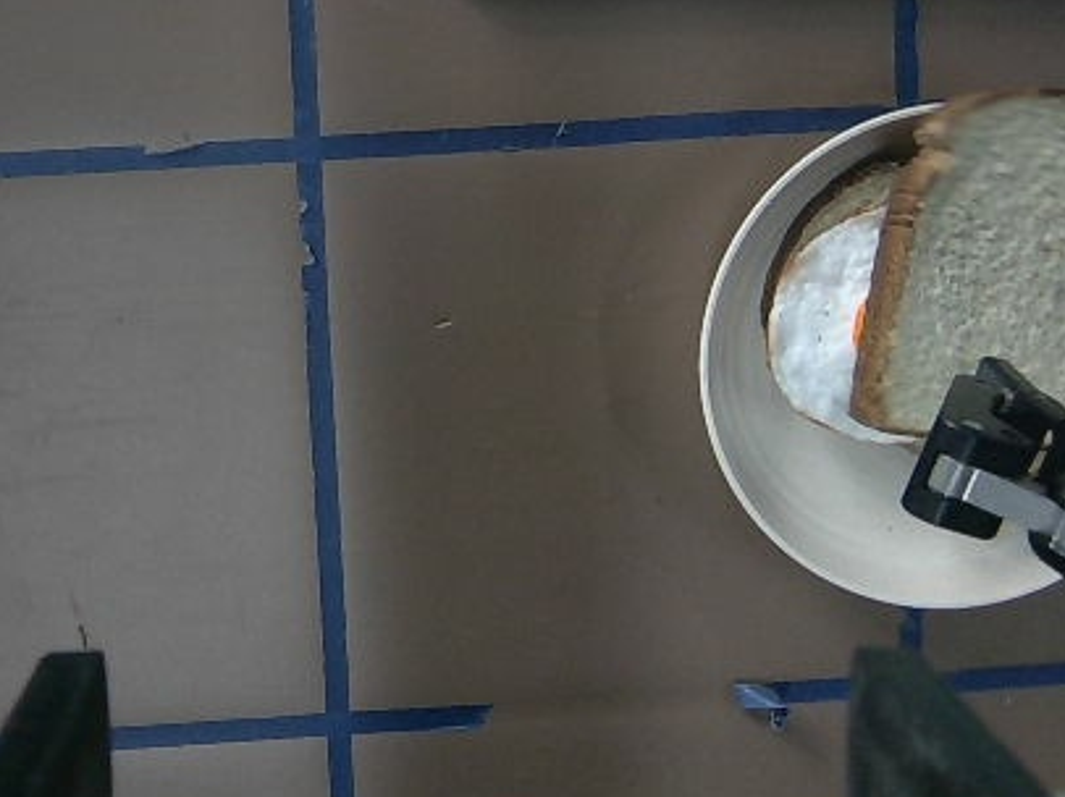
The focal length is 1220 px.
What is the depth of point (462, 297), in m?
0.49
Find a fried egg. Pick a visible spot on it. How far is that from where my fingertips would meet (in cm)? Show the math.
Where the fingertips would meet: at (468, 682), depth ≈ 16.0 cm
Fried egg: at (819, 305), depth ≈ 46.9 cm
Forward = object depth - fingertip depth = 46.9 - 16.0 = 30.9 cm
Right of the fingertips ≈ 15.9 cm
Down from the fingertips ≈ -3.5 cm
Total distance = sqrt(forward^2 + right^2 + down^2) = sqrt(30.9^2 + 15.9^2 + (-3.5)^2) = 34.9 cm
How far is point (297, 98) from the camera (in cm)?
48.2
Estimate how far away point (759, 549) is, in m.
0.50
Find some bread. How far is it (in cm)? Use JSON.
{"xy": [1016, 234], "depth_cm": 45.0}
